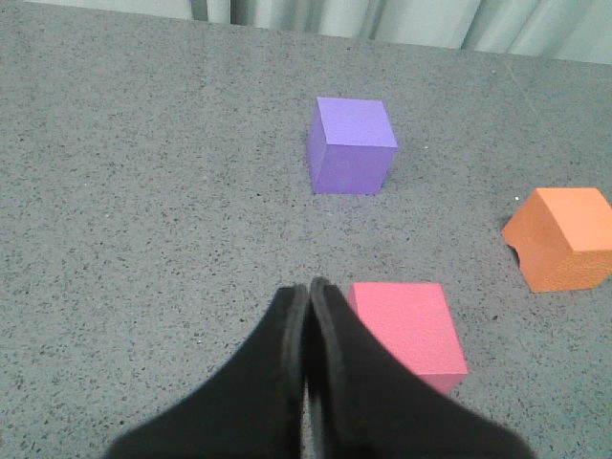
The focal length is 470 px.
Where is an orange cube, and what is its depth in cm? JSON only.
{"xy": [559, 231], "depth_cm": 35.6}
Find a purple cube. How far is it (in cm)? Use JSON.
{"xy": [351, 139], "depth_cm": 38.2}
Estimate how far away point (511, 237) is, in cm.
41.1
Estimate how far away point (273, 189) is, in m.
0.413
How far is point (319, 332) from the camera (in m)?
0.096
